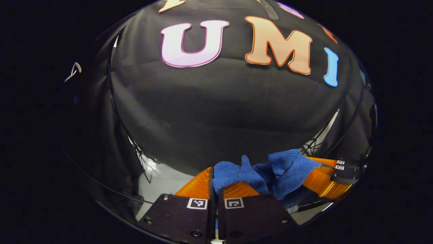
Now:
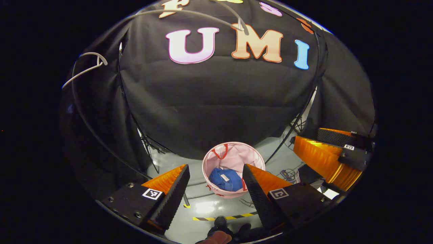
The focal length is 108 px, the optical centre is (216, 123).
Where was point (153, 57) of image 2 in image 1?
[144, 58]
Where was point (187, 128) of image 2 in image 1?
[181, 147]
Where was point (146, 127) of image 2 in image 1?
[137, 138]
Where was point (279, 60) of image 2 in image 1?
[308, 72]
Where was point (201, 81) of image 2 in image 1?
[200, 93]
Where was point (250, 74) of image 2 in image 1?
[268, 88]
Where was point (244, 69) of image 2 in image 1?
[261, 80]
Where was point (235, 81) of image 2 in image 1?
[247, 96]
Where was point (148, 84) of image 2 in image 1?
[137, 91]
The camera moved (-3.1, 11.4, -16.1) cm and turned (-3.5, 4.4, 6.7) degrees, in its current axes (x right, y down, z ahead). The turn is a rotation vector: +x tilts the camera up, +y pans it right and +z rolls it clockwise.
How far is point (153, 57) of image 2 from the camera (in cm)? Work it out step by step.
In image 1: (144, 58)
Lens distortion: too large to triangulate
Depth ≈ 45.7 cm
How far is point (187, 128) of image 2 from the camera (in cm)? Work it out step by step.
In image 1: (181, 147)
Lens distortion: too large to triangulate
Depth ≈ 77.6 cm
